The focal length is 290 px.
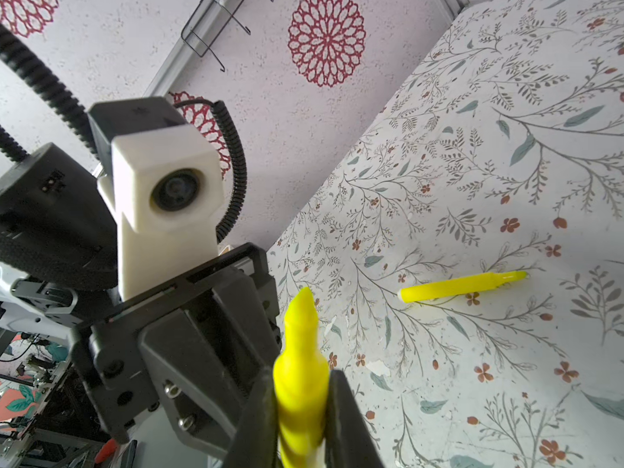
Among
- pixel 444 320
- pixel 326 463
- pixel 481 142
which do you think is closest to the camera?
pixel 326 463

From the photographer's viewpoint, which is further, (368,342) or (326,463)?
(368,342)

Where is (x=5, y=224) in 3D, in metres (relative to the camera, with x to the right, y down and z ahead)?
(-0.143, -0.004, 0.130)

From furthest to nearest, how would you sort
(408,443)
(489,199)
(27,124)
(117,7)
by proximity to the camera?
(27,124) > (117,7) > (489,199) > (408,443)

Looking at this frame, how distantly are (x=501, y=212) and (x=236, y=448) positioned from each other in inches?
13.23

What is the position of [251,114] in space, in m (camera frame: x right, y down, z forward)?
(-0.134, -0.248, 0.628)

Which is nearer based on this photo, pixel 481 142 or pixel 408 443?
pixel 408 443

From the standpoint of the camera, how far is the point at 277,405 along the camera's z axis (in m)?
0.077

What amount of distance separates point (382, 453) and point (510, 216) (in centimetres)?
25.1

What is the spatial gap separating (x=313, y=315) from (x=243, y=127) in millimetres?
630

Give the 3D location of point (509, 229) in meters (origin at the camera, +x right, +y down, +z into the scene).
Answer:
(0.198, -0.005, 0.299)

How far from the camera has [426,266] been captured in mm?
348

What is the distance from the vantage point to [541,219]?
0.282 meters

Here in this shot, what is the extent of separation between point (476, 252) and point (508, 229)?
0.036 m

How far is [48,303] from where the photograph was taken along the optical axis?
20.1cm

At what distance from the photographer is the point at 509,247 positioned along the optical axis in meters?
0.290

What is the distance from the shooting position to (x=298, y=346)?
0.072 metres

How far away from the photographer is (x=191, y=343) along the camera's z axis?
115mm

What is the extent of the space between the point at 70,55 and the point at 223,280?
63.1 cm

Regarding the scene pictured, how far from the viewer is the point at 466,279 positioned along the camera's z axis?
0.968 ft

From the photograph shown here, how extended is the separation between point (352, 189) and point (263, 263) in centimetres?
41.3

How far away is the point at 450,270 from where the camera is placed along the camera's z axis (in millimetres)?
324

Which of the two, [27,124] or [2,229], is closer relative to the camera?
[2,229]
